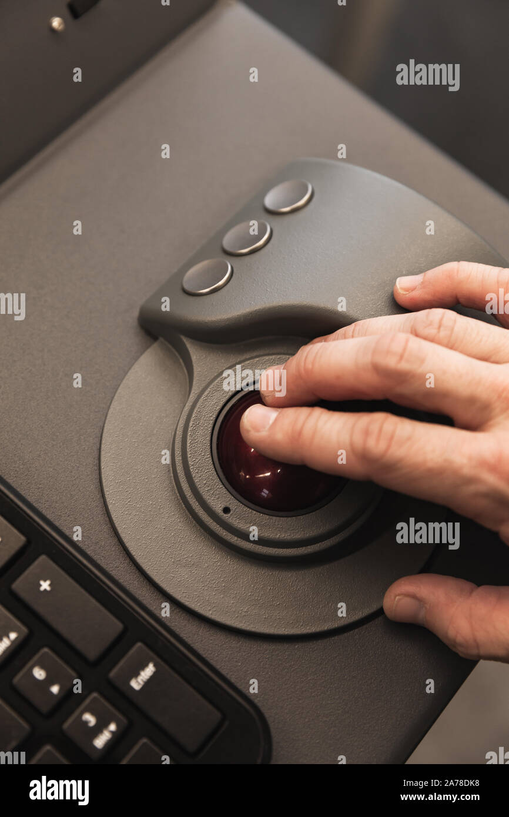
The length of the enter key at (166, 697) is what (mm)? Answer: 34
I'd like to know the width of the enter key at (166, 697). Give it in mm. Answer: 15
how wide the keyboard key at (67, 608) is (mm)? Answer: 14
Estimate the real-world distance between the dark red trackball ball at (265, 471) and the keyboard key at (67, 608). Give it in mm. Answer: 75
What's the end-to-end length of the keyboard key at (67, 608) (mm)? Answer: 33
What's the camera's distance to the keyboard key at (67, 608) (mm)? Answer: 303
